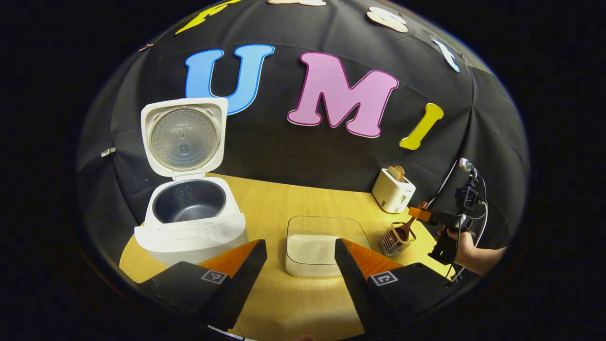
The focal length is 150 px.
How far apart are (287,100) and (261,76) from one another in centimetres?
12.9

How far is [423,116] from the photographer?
450 mm

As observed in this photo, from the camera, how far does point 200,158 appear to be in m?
0.363

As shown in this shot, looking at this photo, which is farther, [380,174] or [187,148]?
[380,174]

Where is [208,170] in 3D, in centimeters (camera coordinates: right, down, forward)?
(-28.1, -1.6, 39.3)

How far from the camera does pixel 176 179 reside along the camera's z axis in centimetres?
33.3

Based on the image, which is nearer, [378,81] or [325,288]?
[325,288]

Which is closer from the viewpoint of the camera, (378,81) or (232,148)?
(378,81)

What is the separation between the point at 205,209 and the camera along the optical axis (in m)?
0.385

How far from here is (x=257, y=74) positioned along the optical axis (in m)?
0.362

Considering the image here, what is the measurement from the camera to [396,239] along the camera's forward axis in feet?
1.142

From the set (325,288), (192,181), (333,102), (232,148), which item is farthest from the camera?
(232,148)

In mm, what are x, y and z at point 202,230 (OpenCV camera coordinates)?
(-159, 100, 187)

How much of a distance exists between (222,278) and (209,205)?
1.346 ft

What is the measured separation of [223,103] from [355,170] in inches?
22.98

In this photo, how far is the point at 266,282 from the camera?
0.269m

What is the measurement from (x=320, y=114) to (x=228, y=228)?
0.456 metres

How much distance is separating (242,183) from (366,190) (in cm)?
62.3

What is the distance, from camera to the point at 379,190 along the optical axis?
2.225 feet

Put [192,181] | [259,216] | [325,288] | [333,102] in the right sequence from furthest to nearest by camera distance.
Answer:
[259,216], [333,102], [192,181], [325,288]

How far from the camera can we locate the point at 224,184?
39.2 centimetres

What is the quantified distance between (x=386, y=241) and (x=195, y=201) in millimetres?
615

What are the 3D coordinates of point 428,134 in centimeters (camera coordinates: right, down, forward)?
(58.5, -21.3, 50.4)
